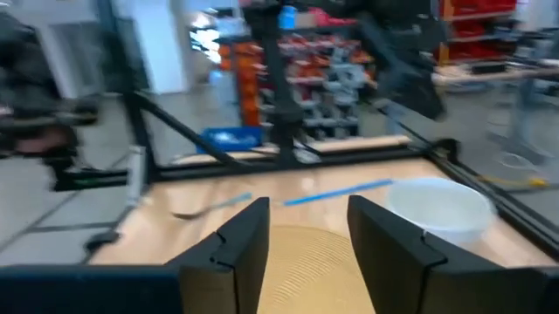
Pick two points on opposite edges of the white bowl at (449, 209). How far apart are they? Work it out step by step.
Physical size ≈ 15.3 cm
Opposite edges: (394, 184), (487, 228)
Apparent size = √((487 − 394)² + (228 − 184)²) = 103 px
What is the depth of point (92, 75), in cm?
541.9
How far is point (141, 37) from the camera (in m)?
5.042
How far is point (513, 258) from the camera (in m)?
0.401
